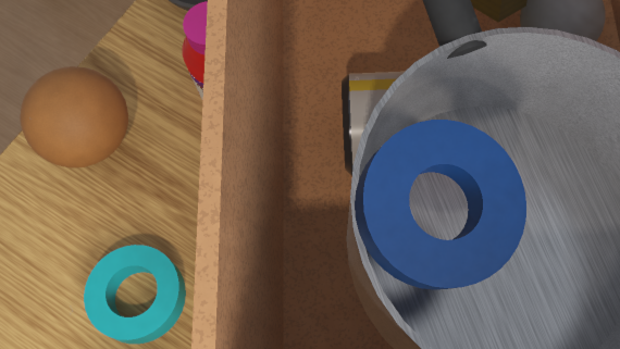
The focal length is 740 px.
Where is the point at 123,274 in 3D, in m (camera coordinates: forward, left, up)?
(0.479, 0.118, -0.063)

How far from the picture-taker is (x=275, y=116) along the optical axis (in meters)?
0.466

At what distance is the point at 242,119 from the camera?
0.324 m

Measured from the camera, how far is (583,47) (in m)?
0.346

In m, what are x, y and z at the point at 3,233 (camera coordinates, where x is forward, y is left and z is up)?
(0.504, 0.203, -0.039)

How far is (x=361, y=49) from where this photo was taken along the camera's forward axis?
53.0 centimetres

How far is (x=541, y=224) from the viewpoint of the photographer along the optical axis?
16.18 inches

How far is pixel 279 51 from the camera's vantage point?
503 mm

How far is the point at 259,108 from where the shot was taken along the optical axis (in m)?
0.386

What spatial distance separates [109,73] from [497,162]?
1.081 ft

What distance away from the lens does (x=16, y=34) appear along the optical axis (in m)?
1.317

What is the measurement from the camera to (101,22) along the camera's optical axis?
1.314 metres

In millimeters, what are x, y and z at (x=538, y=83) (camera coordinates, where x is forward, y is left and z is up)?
(391, -124, 50)
